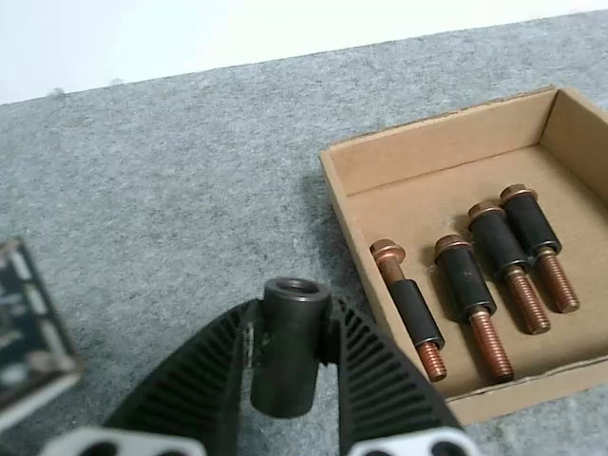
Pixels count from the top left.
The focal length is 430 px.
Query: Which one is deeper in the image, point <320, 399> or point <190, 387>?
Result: point <320, 399>
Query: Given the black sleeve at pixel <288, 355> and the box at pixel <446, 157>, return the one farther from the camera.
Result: box
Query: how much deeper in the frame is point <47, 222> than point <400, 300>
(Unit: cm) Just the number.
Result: 9.9
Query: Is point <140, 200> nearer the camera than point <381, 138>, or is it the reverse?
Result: point <381, 138>
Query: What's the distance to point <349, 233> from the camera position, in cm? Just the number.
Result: 20.3
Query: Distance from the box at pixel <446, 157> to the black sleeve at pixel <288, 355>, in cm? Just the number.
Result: 19.1
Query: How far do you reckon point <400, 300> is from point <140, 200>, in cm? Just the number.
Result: 19.8
